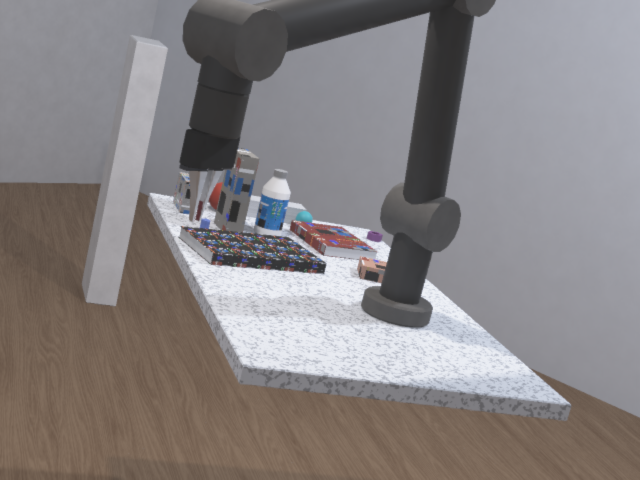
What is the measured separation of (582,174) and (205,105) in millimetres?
3434

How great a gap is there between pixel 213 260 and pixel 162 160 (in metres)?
4.33

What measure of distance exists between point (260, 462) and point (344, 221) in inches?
92.21

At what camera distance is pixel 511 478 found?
3626mm

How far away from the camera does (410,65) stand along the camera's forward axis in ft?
17.12

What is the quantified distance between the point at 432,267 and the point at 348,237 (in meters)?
2.76

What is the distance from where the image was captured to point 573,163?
4.71 metres

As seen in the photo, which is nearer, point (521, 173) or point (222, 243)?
point (222, 243)

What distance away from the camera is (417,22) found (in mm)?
5186

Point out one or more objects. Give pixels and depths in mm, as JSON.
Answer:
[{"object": "bottle", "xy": [273, 205], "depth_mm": 2369}, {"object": "book", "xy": [332, 240], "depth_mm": 2387}]

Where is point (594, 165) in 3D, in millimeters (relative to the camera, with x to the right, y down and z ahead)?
(1158, -314, 4651)

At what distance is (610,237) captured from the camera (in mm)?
4616

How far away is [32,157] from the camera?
5.98m

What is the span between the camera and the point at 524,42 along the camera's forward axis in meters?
4.84

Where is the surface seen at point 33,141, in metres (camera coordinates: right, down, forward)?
(-1.545, -0.531, 5.947)

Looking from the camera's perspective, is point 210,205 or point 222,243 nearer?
point 222,243

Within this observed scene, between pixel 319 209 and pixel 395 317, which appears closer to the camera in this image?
pixel 395 317

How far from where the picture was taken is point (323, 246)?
233.4 cm
